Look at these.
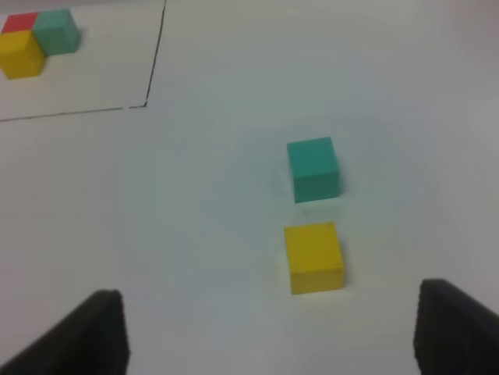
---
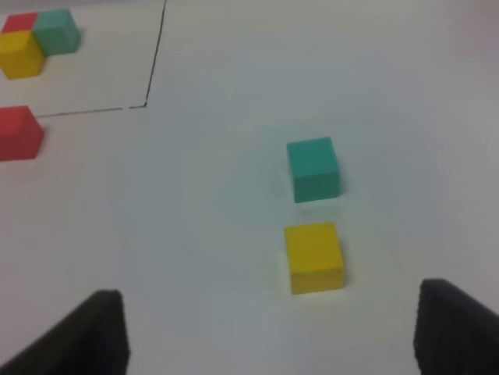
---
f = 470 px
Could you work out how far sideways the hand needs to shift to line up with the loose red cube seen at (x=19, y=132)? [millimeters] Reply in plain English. 205 millimeters left.
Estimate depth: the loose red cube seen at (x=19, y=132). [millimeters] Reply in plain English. Depth: 441 millimeters.
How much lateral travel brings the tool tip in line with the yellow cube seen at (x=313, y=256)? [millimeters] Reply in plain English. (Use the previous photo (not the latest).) 48 millimeters right, roughly.
